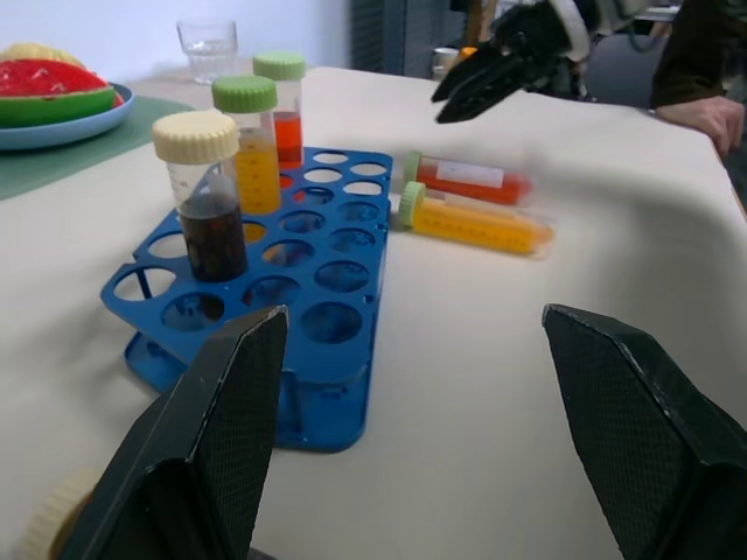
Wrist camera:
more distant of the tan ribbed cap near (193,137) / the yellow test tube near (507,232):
yellow test tube
